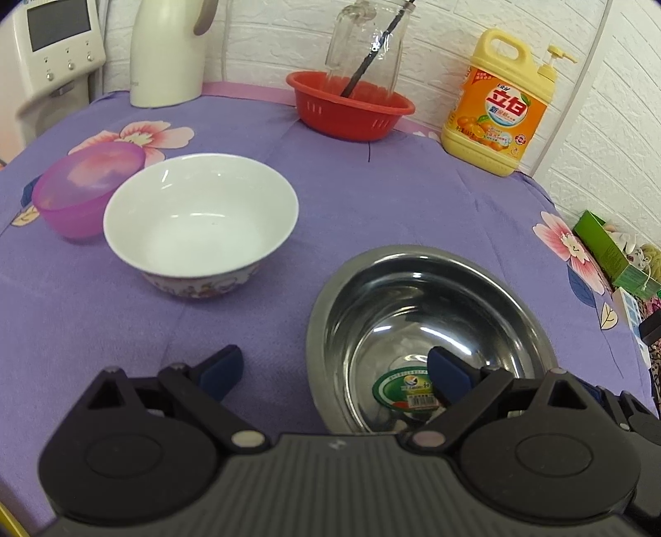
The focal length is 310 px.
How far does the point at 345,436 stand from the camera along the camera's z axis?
6.0 centimetres

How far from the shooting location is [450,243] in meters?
0.272

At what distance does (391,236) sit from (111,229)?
0.208 m

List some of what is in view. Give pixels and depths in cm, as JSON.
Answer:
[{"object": "table", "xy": [372, 198], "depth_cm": 29.0}]

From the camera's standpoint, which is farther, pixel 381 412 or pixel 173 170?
pixel 173 170

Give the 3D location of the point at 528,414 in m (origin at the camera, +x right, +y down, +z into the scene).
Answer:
(0.047, 0.035, 0.061)

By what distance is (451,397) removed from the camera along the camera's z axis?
0.111 metres

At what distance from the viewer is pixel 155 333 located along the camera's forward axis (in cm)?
14.7

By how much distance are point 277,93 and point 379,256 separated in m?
0.438

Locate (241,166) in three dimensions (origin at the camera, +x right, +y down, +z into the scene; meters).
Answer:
(-0.067, -0.072, 0.191)

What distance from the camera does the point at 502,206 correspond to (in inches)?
14.19

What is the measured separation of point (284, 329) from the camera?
6.80 inches

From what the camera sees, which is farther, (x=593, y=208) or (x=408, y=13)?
(x=593, y=208)

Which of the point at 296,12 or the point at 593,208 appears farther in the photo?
the point at 593,208

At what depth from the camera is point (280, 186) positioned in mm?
181

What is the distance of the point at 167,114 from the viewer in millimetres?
343

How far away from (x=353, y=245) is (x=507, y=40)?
0.418 metres

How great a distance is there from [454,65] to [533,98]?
6.11 inches
